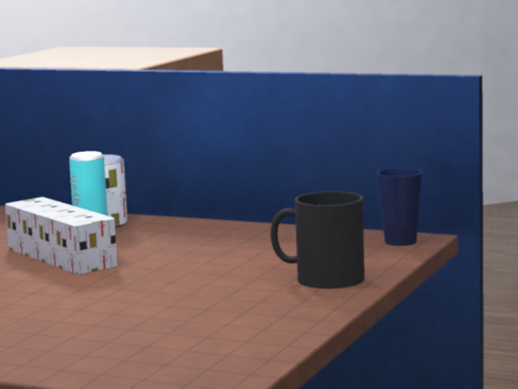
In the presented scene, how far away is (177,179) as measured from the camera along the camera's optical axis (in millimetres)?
2368

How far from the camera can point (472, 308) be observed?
2194 millimetres

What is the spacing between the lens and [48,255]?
6.568ft

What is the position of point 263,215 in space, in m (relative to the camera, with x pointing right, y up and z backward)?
(0.007, -0.036, -2.314)

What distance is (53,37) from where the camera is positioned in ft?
16.502

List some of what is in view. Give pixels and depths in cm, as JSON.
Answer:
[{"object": "can", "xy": [88, 181], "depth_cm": 210.5}, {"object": "box", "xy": [61, 235], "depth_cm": 195.9}]

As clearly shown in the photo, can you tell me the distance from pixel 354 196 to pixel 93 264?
38.7 cm

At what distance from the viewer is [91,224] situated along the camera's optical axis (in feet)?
6.366

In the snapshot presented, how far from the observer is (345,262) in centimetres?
181.8

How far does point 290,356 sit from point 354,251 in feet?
0.990

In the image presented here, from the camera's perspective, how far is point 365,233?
6.946 feet

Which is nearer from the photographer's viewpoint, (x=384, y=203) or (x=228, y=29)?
(x=384, y=203)

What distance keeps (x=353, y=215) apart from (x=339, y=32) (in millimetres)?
3698

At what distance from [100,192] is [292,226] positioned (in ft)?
1.012

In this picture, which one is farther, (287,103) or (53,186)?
(53,186)

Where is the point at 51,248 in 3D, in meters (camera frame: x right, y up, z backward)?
(-0.300, -0.078, -1.990)

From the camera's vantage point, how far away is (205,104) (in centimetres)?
231.7
